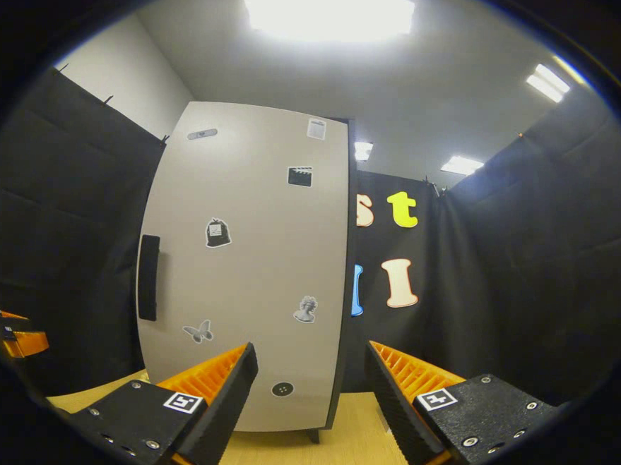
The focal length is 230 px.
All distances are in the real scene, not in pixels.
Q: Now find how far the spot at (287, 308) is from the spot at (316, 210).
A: Roughly 7 inches
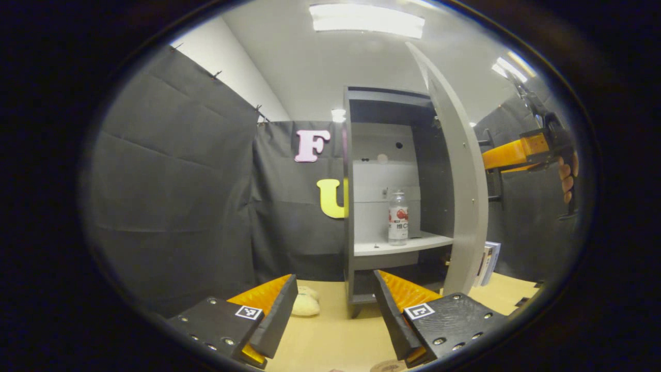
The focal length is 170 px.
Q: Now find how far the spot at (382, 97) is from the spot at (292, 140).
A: Roughly 38 inches
